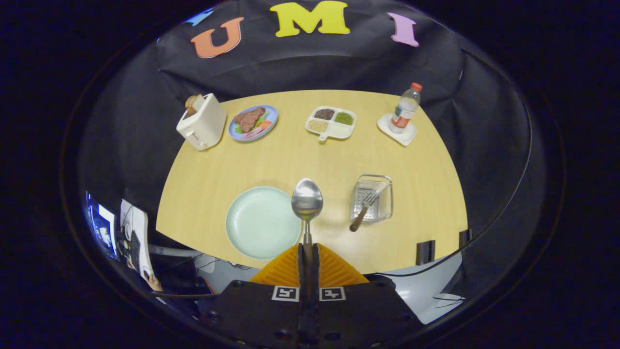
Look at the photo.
Input: For my depth test, please say which of the spot at pixel 384,204 and the wooden table at 310,155 is the farther object.
Output: the wooden table at 310,155
Input: From this vantage point, how far off is the spot at pixel 321,227? I need it in mm.
Output: roughly 353 mm
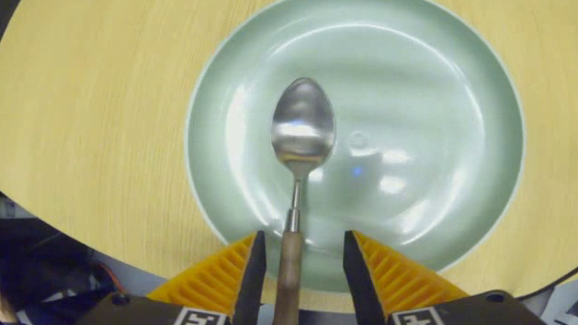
Input: For my depth test, please say which of the pale green plate at 450,78 and the spot at pixel 151,74 is the farther object.
Output: the spot at pixel 151,74
Input: From this vantage point, how far off is the wood-handled steel spoon at 300,161? I need it in mm.
Output: roughly 165 mm
